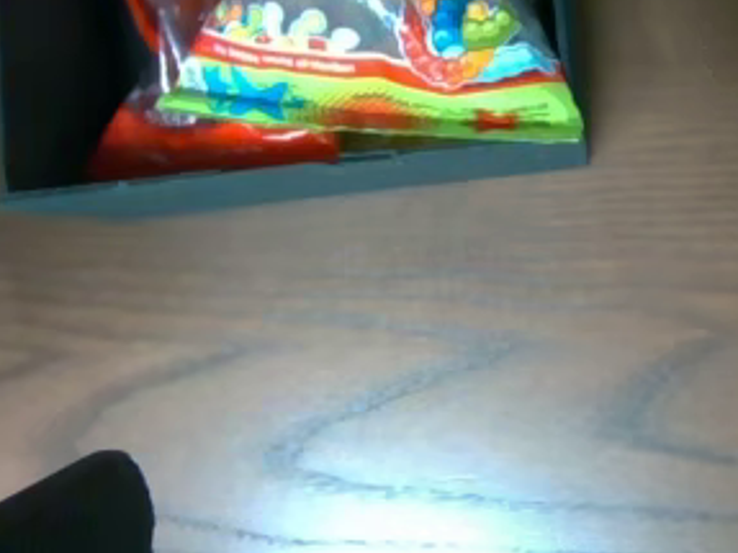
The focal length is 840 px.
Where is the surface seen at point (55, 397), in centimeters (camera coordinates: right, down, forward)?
(-12.9, 5.0, 39.0)

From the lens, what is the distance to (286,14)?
0.878 ft

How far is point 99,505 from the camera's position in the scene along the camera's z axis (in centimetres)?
9.6

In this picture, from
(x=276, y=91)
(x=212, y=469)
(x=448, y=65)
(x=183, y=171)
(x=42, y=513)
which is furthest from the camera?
(x=212, y=469)

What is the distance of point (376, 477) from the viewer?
1.155 ft

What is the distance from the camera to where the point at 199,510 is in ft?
1.221

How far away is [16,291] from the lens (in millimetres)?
395

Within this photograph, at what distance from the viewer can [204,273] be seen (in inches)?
14.66

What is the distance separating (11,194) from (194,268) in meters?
0.086

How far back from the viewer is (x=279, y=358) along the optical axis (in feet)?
1.192

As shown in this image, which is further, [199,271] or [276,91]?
[199,271]

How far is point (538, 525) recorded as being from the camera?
33.4 cm

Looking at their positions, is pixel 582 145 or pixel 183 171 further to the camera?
pixel 183 171

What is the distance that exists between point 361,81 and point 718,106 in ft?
0.483

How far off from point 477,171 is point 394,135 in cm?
3.8

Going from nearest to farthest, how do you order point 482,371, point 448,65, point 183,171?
point 448,65 → point 183,171 → point 482,371

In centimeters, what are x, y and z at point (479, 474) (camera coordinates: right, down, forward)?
(4.5, 7.9, 34.1)

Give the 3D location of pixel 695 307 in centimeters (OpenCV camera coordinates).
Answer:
(12.9, 1.3, 31.7)

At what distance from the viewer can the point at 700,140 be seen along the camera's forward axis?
0.316m

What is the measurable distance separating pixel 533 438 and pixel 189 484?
144 millimetres

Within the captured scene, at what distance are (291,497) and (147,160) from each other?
5.76 inches

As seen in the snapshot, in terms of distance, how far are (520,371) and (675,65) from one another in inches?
5.50

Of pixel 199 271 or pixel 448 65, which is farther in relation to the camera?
pixel 199 271
